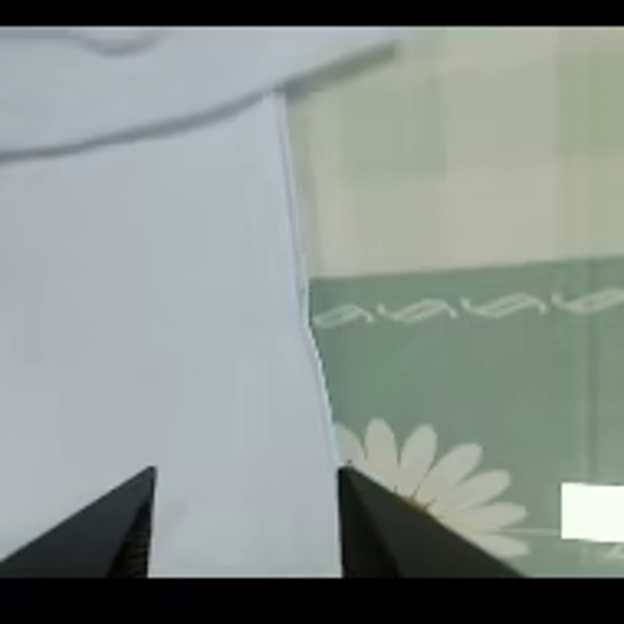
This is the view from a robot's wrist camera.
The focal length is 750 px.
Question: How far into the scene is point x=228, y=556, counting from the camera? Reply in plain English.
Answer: The depth is 39.5 centimetres.

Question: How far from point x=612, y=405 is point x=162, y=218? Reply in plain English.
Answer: 21.1 centimetres or so.

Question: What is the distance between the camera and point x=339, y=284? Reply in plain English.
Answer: About 33.6 centimetres.

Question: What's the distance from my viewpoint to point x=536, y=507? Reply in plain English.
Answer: The depth is 35.4 centimetres.

